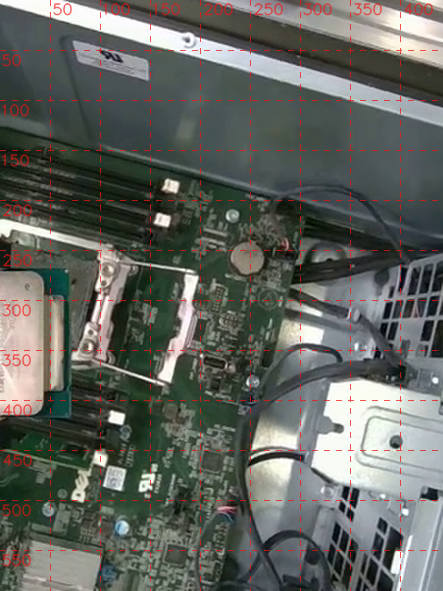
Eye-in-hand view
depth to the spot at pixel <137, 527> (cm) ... 30.0
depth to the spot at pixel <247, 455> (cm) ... 31.0
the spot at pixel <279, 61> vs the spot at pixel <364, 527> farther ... spot at pixel <364, 527>
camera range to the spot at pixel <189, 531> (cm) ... 30.3
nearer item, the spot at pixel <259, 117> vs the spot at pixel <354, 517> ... spot at pixel <259, 117>
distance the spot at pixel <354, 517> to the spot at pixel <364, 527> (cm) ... 1.3
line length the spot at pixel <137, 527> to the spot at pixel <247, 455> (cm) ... 7.7
